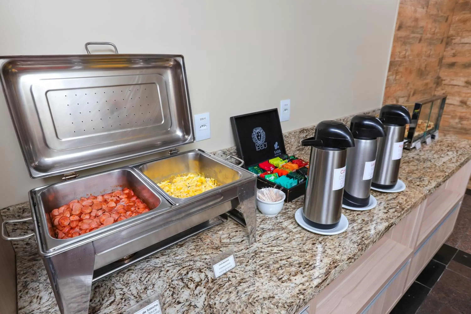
1. In the real world which is larger: the stainless steel thermal carafe at pixel (326, 173) or the black tea box tray?
the black tea box tray
2. Let me check the distance from the stainless steel food pan at pixel (94, 188) to the black tea box tray at pixel (262, 144). (Unit: cm) A rough figure will do.
62cm
3. How far into the scene is the stainless steel food pan at pixel (94, 188), counting from the camera? (Unit: cm) A rough figure will do.
83cm
